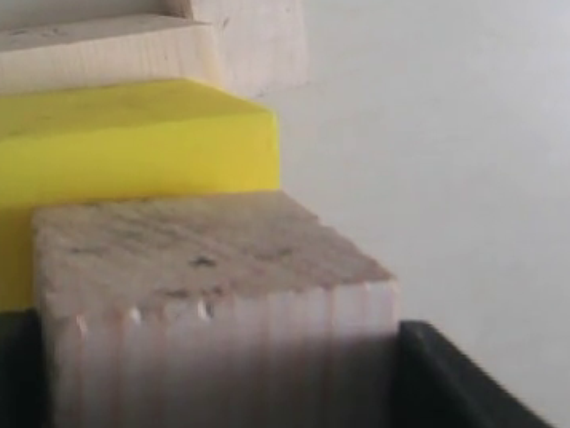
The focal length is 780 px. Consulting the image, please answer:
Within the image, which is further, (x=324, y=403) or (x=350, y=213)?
(x=350, y=213)

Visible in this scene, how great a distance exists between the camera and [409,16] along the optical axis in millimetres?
322

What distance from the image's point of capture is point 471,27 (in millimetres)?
335

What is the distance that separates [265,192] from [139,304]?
64 millimetres

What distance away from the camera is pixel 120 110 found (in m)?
0.165

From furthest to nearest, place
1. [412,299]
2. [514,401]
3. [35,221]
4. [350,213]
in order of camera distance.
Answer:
[412,299], [350,213], [35,221], [514,401]

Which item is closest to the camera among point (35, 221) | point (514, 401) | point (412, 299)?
point (514, 401)

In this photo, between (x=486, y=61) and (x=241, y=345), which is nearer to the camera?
(x=241, y=345)

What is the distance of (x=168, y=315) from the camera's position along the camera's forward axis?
9.8cm

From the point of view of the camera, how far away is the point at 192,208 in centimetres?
14.6

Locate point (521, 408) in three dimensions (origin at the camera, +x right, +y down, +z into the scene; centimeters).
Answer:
(2.7, 2.2, 9.6)

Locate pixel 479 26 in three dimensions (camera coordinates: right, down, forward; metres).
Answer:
(0.081, -0.079, 0.336)

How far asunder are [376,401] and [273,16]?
0.567ft

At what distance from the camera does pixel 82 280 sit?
0.106 meters

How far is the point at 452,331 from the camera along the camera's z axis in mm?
376

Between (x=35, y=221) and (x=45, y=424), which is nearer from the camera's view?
(x=45, y=424)

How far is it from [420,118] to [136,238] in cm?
23.1

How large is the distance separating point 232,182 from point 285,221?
0.026m

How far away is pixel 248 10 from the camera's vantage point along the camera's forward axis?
253 mm

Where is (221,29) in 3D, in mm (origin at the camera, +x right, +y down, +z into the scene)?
(-21, -60, 251)

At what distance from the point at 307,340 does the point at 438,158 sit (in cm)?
25.3

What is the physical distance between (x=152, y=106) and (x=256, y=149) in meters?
0.028

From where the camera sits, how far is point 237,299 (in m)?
0.101
